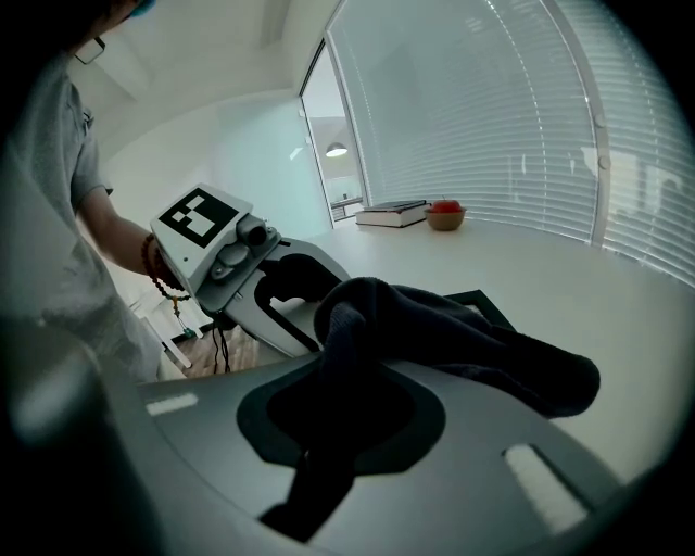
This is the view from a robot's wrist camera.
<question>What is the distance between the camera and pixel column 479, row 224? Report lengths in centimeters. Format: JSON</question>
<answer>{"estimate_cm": 40}</answer>
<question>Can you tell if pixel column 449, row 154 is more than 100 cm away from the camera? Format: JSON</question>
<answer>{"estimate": false}</answer>
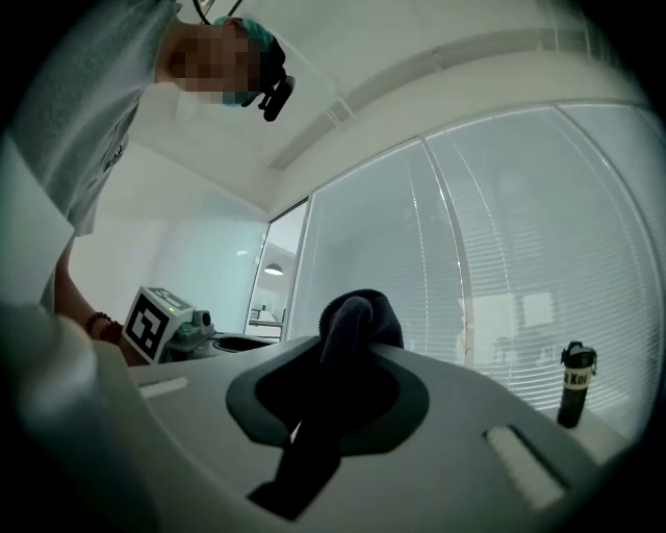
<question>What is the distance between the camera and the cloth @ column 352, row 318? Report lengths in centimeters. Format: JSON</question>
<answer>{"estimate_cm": 9}</answer>
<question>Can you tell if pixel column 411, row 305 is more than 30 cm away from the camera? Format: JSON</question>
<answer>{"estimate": true}</answer>
